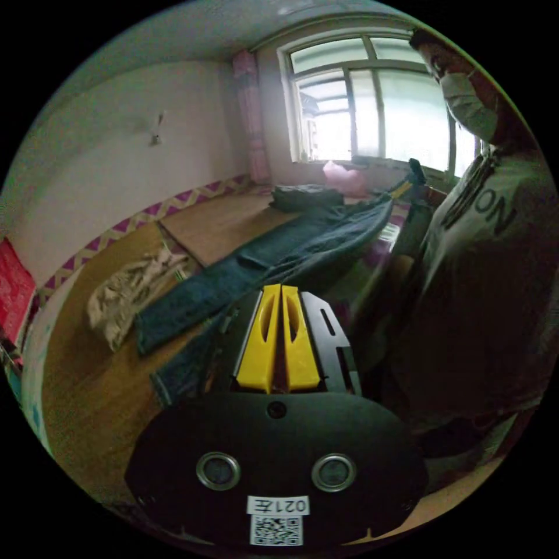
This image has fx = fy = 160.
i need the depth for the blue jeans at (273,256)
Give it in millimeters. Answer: Around 619 mm.
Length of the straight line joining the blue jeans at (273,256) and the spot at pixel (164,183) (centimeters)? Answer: Around 178.6 cm.
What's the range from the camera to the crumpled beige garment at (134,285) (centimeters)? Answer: Around 44.0 cm.
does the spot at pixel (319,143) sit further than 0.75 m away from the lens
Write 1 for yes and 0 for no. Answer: 1
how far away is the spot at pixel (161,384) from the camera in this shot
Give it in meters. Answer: Around 0.248 m.
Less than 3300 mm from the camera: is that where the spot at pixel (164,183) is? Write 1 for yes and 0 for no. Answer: 1
